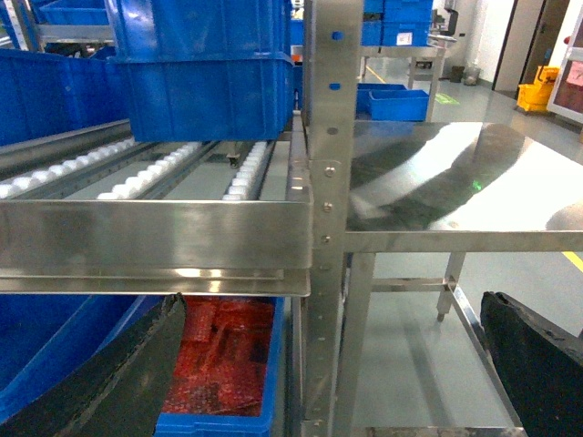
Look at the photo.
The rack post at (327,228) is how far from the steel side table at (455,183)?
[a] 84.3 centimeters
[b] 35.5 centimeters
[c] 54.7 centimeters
[b]
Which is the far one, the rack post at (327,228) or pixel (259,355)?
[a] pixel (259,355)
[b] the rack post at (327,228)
[a]
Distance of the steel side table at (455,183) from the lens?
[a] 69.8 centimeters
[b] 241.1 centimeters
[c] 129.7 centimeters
[a]
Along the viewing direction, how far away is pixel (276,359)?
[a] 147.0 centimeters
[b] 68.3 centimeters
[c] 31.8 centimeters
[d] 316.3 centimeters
[b]
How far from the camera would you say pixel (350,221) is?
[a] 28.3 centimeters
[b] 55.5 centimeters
[b]
